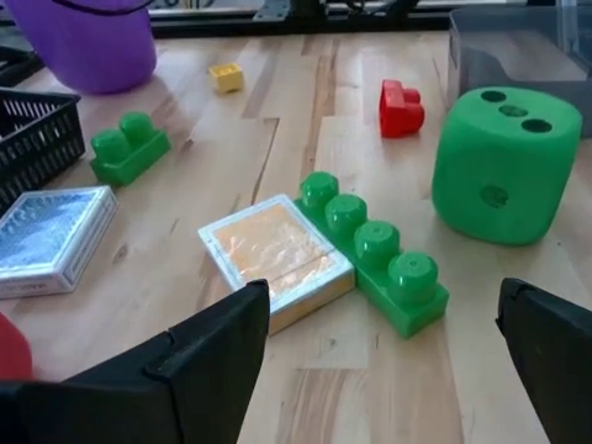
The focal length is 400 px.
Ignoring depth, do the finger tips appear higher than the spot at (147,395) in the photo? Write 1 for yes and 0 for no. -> 1
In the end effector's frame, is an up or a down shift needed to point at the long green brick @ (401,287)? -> down
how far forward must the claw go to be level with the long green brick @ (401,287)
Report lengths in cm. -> approx. 9.0 cm
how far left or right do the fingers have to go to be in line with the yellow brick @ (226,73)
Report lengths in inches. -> 6.2 in left
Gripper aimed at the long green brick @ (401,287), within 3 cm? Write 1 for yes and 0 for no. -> 0
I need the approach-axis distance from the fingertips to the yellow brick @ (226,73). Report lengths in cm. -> approx. 39.6 cm
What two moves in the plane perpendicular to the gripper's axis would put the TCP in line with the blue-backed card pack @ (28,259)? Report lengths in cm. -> 21.4 cm left, 4.9 cm down
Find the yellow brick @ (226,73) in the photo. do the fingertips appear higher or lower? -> lower
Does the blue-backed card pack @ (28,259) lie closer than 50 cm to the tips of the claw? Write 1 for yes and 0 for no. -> 1
